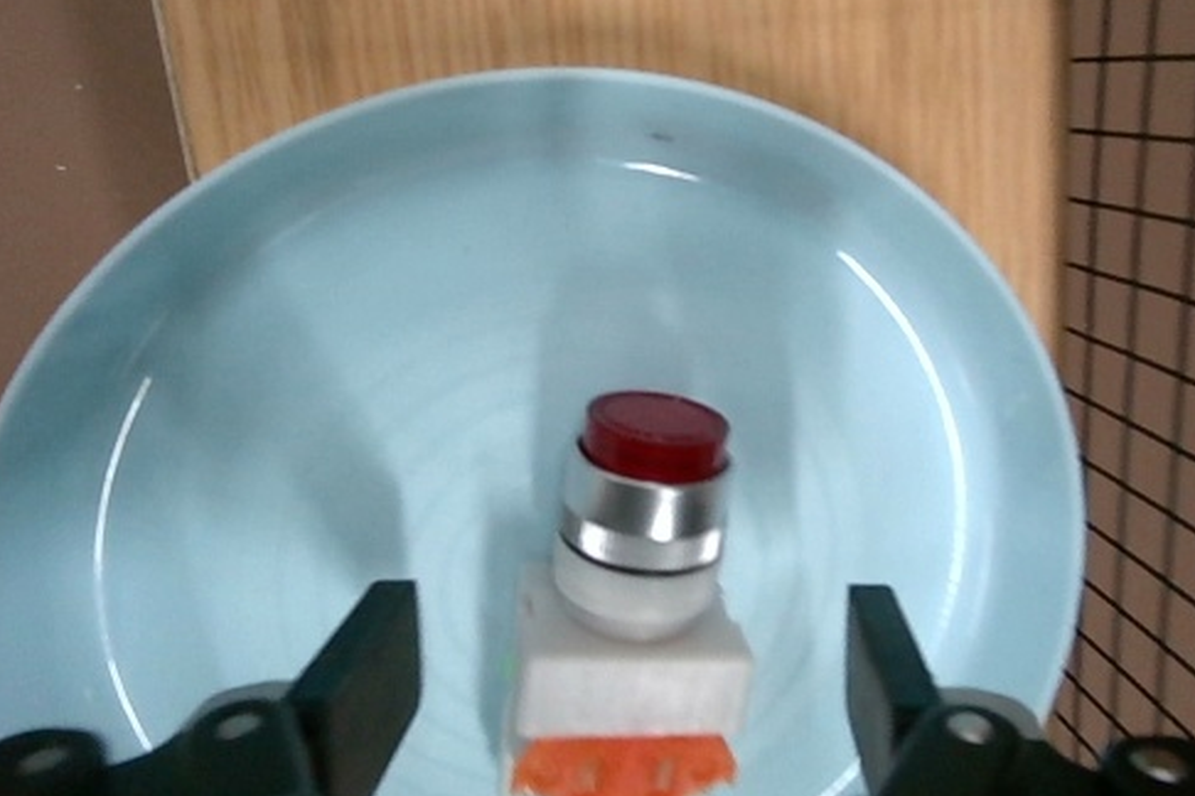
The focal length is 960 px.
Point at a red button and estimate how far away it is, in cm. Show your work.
Position in the image: (642, 433)
Edges: (585, 428), (724, 445)
Size in the image = √((724 - 585)² + (445 - 428)²) = 140 px
Actual size ≈ 2.2 cm
Distance = focal length · actual size / size in the image = 960 · 2.2 / 140 = 15.1 cm
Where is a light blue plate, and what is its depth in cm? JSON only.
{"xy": [315, 389], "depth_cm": 15.8}
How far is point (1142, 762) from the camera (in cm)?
10.2
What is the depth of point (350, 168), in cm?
14.1
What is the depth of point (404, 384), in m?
0.161
